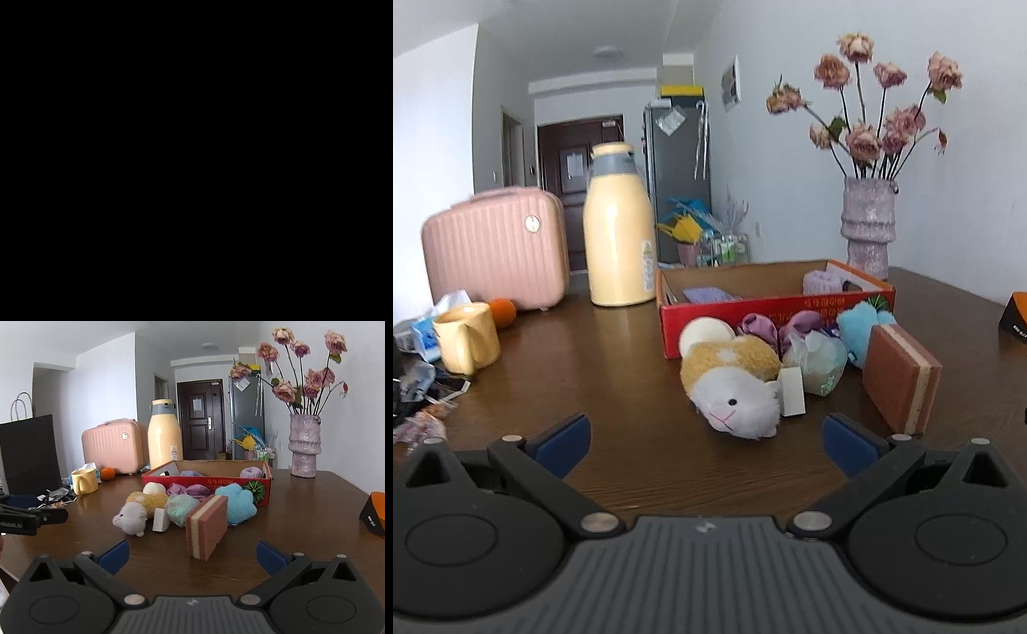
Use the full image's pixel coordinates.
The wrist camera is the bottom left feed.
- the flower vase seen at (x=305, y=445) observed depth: 63.6 centimeters.
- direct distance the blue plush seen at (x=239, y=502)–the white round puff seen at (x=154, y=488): 20.1 centimeters.
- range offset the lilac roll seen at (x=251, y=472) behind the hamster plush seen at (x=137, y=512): 19.2 centimeters.
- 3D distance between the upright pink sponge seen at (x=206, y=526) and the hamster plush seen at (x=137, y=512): 15.3 centimeters.
